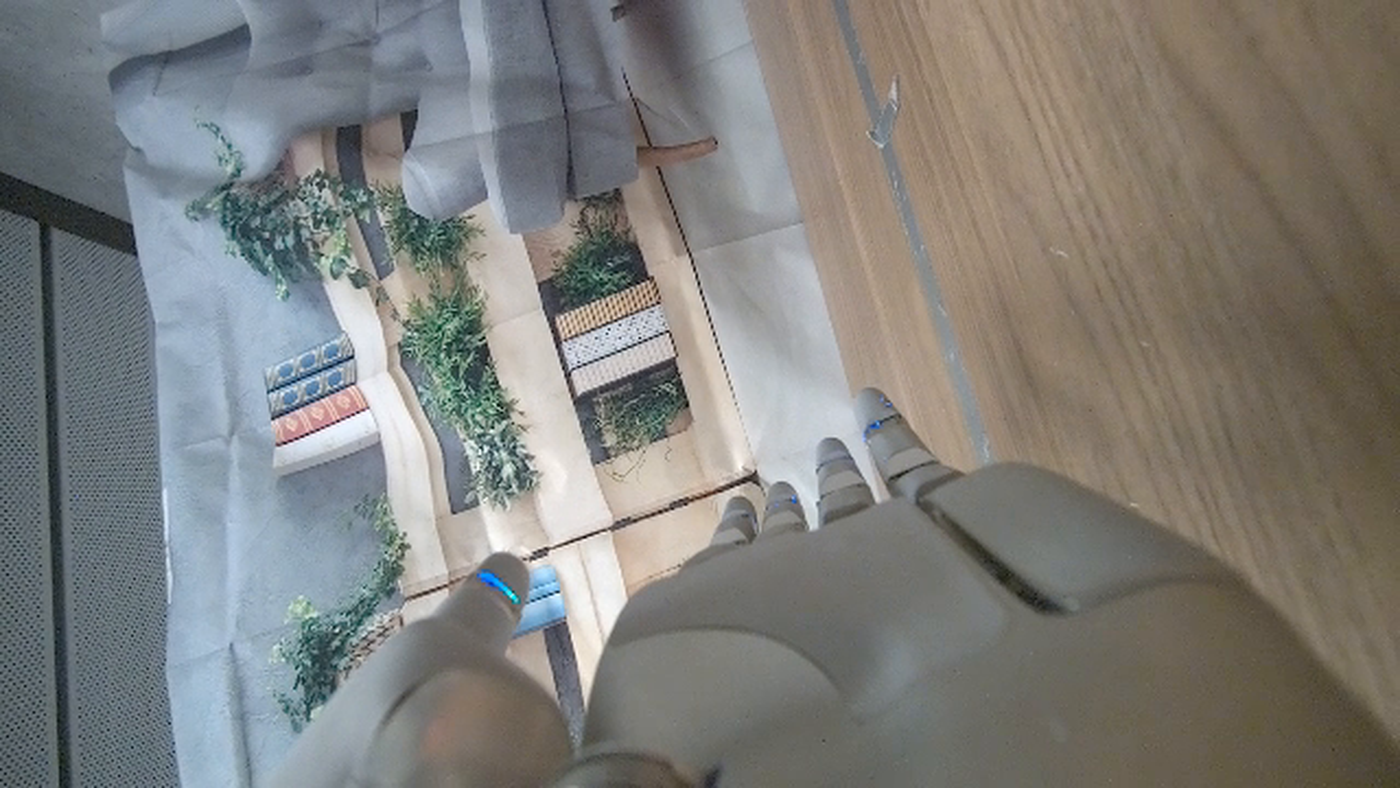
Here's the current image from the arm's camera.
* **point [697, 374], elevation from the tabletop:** 16.0 cm.
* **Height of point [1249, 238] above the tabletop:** 0.0 cm.
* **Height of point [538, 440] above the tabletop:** 35.8 cm.
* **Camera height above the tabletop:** 11.9 cm.
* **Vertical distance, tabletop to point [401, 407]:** 52.2 cm.
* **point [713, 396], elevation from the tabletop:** 14.8 cm.
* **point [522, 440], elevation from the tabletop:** 37.8 cm.
